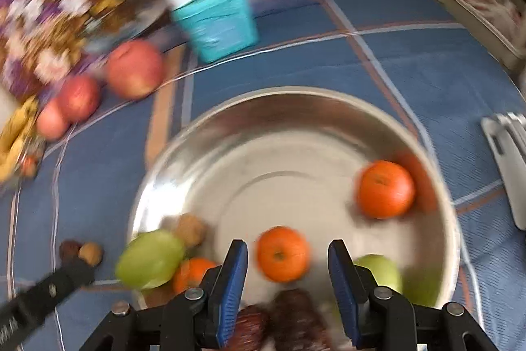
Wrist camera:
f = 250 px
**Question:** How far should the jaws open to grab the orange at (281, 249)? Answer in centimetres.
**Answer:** About 3.3cm

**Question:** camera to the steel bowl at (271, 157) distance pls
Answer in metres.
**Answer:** About 0.202m

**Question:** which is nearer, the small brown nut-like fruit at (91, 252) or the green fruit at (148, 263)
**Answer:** The green fruit

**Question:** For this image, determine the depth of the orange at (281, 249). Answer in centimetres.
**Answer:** About 14.7cm

